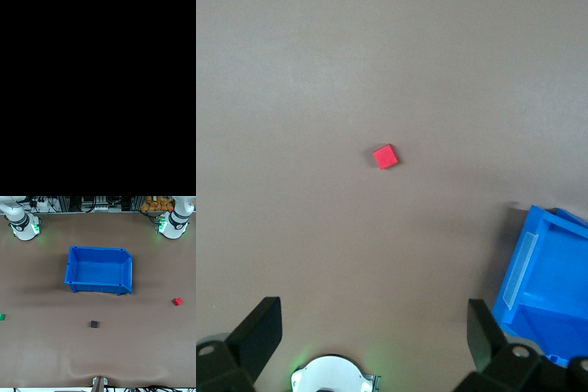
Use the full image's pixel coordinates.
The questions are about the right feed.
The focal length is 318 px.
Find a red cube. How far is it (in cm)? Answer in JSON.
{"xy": [385, 156], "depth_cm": 58.4}
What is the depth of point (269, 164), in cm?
62.0
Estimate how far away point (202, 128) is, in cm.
60.8
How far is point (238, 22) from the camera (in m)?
0.56
